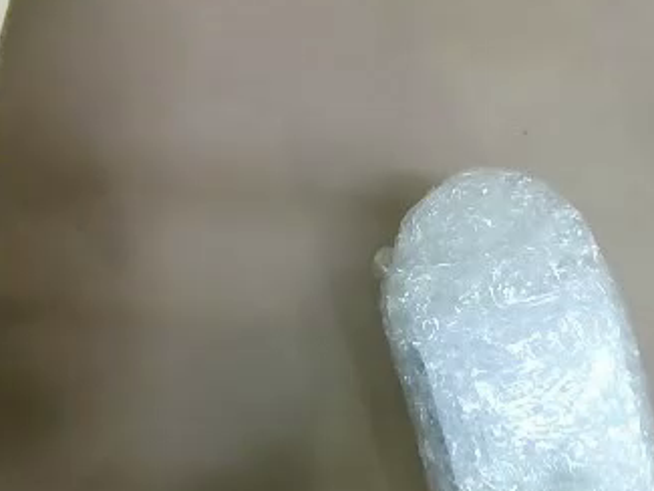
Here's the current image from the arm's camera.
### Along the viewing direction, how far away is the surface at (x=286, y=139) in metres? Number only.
0.237

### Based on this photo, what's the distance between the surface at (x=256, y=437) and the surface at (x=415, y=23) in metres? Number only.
0.148

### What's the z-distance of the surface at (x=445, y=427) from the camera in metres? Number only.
0.159

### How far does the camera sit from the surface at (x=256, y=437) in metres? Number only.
0.234

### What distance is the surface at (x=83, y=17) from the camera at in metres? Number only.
0.240

